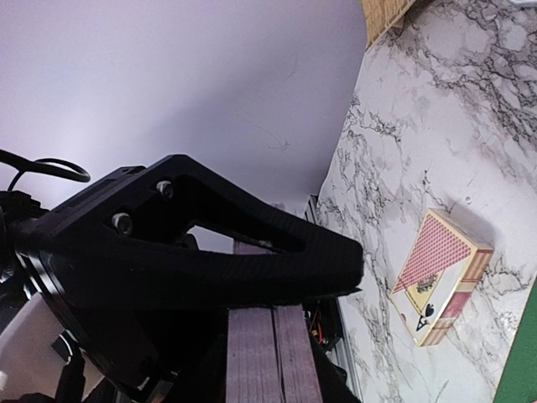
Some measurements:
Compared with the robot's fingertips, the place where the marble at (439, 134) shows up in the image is higher.
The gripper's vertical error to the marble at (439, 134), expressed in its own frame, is 43 mm up.
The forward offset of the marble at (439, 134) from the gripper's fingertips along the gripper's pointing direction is 163 mm.
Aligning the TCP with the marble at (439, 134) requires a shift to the right.
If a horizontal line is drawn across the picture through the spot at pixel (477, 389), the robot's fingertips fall above it.
